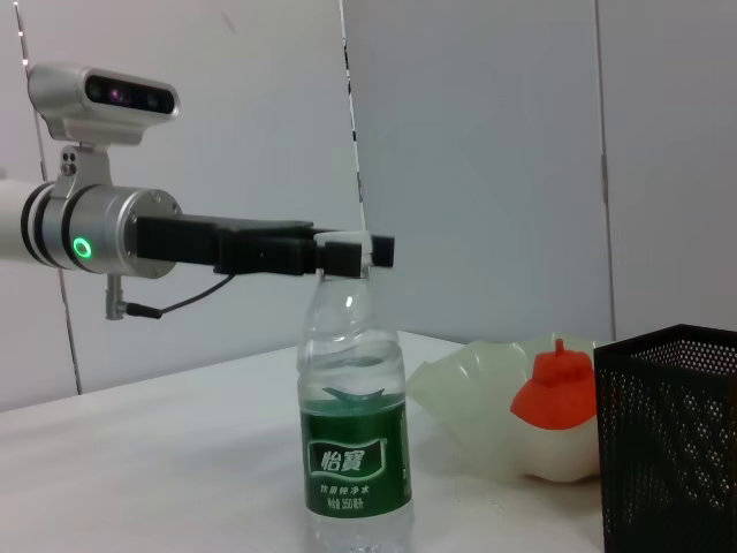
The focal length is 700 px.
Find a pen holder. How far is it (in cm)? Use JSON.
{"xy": [666, 383], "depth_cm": 31.7}
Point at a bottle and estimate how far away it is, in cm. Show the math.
Position in the image: (351, 365)
Edge pixels: (300, 396), (404, 390)
Apparent size = sqrt((404 - 300)**2 + (396 - 390)**2) = 104 px
True size ~ 5.6 cm
Depth = focal length * true size / apparent size = 700 * 5.6 / 104 = 37.7 cm
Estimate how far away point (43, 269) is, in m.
0.783
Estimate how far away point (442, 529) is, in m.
0.411
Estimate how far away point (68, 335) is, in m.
0.805
